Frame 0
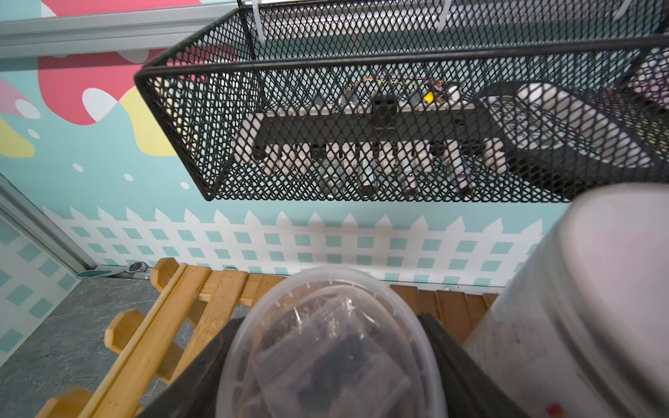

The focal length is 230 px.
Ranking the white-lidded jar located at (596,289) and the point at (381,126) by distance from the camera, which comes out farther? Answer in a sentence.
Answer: The more distant is the point at (381,126).
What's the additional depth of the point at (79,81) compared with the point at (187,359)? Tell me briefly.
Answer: Around 16.9 centimetres, I think.
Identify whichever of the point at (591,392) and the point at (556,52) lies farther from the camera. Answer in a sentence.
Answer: That's the point at (556,52).
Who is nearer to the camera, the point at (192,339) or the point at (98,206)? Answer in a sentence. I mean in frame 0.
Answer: The nearer one is the point at (192,339).
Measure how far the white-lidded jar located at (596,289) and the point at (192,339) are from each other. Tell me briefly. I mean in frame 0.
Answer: Close to 18.6 centimetres.
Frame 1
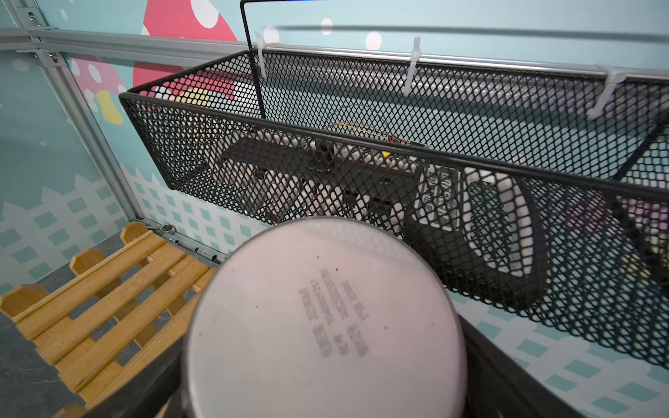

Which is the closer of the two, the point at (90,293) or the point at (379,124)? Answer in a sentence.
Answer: The closer one is the point at (90,293).
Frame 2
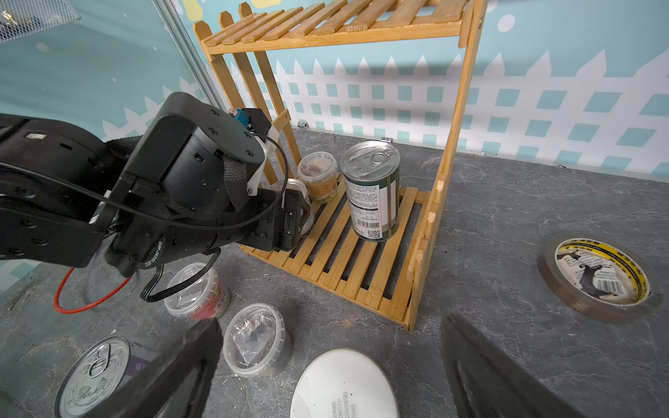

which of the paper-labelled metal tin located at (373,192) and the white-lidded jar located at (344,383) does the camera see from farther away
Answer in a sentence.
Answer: The farther one is the paper-labelled metal tin.
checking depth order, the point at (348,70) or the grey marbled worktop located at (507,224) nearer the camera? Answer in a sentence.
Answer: The grey marbled worktop located at (507,224) is closer to the camera.
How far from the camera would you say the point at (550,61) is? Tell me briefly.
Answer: 36.6 centimetres or so.
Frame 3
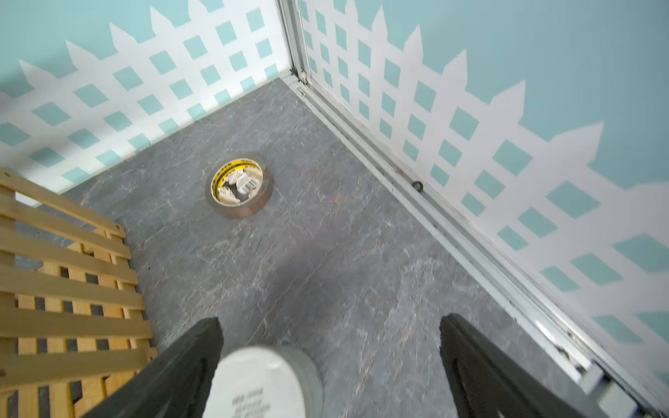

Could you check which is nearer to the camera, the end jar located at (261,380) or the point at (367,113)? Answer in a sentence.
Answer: I'd say the end jar located at (261,380).
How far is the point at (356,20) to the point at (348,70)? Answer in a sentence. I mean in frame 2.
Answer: It's about 36.5 centimetres.
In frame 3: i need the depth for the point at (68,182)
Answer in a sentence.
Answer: The depth is 44.7 centimetres.
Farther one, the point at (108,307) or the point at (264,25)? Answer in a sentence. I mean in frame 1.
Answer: It's the point at (264,25).
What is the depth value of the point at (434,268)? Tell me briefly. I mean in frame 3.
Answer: Roughly 29.2 centimetres from the viewpoint.
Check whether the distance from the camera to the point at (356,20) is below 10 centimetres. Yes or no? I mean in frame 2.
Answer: No.
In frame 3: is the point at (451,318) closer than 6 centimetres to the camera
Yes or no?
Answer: No.
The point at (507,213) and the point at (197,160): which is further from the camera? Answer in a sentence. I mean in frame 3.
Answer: It would be the point at (197,160).
